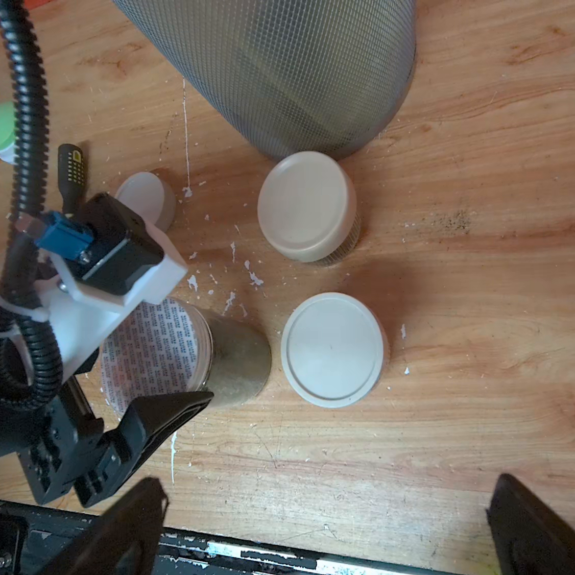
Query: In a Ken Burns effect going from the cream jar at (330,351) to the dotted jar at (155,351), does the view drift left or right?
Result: left
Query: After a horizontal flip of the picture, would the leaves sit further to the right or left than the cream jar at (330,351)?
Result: right
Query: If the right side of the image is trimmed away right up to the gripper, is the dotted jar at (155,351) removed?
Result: no
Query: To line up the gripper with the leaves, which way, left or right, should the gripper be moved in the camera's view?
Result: left
